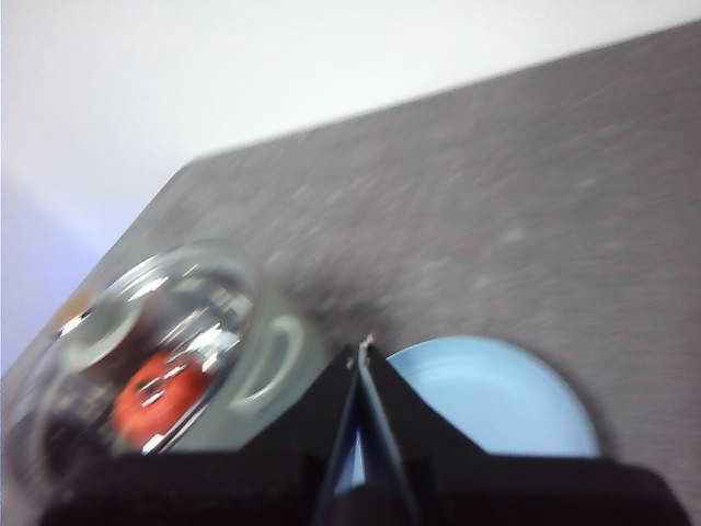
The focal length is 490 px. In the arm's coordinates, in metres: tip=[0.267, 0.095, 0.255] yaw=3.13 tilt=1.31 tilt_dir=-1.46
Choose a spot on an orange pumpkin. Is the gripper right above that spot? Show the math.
Orange pumpkin: pixel (164, 389)
Spot straight below the gripper: below the picture
Gap right in the picture ≈ -0.230 m
Gap up in the picture ≈ 0.161 m
Picture right, in the arm's axes = (cos(yaw), sin(yaw)) = (cos(3.13), sin(3.13)) = (-1.000, 0.012)
Picture up, in the arm's axes = (-sin(yaw), cos(yaw)) = (-0.012, -1.000)
Move = gap right × picture right + gap up × picture up = -0.230 × (-1.000, 0.012) + 0.161 × (-0.012, -1.000) = (0.228, -0.164) m
Goal = tip + move = (0.267, 0.095) + (0.228, -0.164) = (0.495, -0.069) m
Length of the move = √(0.228² + (-0.164)²) = 0.281 m
Lined up (within 0.02 m)? 0.281 ≥ 0.02, so no
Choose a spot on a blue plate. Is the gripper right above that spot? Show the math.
Blue plate: pixel (490, 388)
Spot straight below the gripper: below the picture
Gap right in the picture ≈ 0.011 m
Gap up in the picture ≈ 0.152 m
Picture right, in the arm's axes = (cos(yaw), sin(yaw)) = (cos(3.13), sin(3.13)) = (-1.000, 0.012)
Picture up, in the arm's axes = (-sin(yaw), cos(yaw)) = (-0.012, -1.000)
Move = gap right × picture right + gap up × picture up = 0.011 × (-1.000, 0.012) + 0.152 × (-0.012, -1.000) = (-0.013, -0.152) m
Goal = tip + move = (0.267, 0.095) + (-0.013, -0.152) = (0.254, -0.057) m
Length of the move = √((-0.013)² + (-0.152)²) = 0.153 m
Lined up (within 0.02 m)? 0.153 ≥ 0.02, so no
